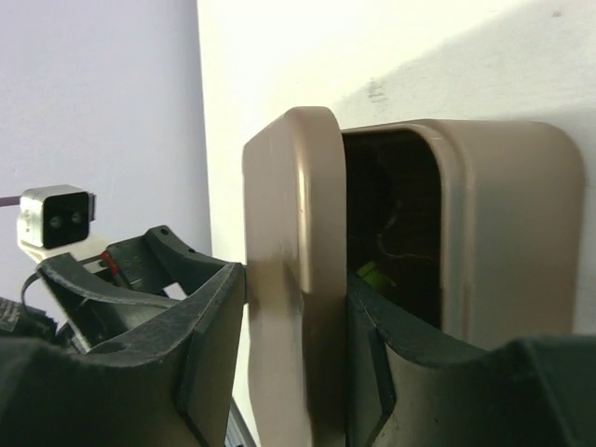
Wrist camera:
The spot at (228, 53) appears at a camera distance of 51 centimetres.
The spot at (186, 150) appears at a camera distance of 71 centimetres.
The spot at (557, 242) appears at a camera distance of 13 centimetres.
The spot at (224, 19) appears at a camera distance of 51 centimetres.
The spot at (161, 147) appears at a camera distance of 70 centimetres.
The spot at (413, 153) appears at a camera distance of 16 centimetres.
